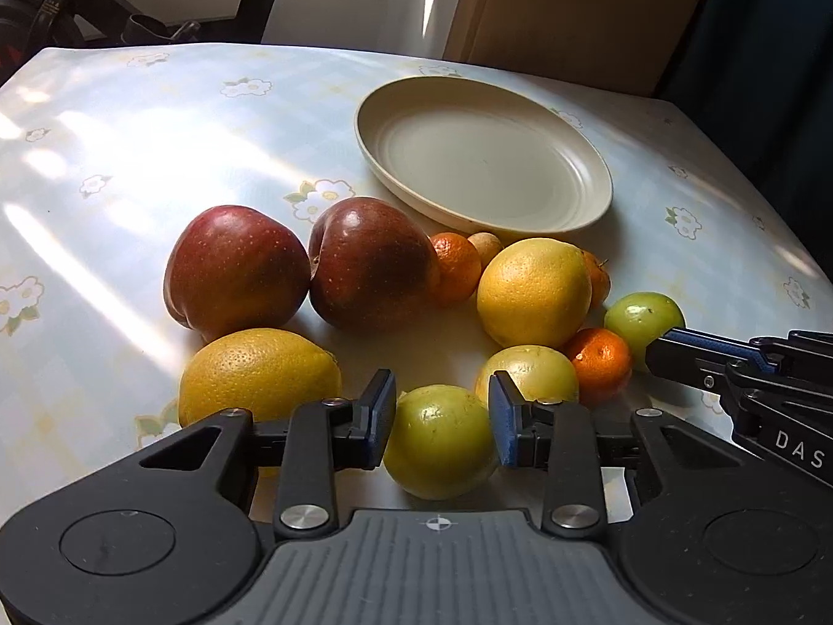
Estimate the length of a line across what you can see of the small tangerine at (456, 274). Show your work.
Actual size ≈ 3.6 cm
Edge pixels: (456, 234), (456, 303)
Size in pixels = 303 - 234 = 69 px
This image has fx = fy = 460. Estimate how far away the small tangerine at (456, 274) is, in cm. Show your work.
Depth = focal length * actual size / size in pixels = 460 * 3.6 / 69 = 24.0 cm
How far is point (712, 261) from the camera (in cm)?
36.2
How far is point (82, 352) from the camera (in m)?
0.17
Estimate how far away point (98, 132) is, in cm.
27.5
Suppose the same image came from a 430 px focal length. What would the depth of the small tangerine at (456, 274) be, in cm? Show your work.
Depth = focal length * actual size / size in pixels = 430 * 3.6 / 69 = 22.4 cm
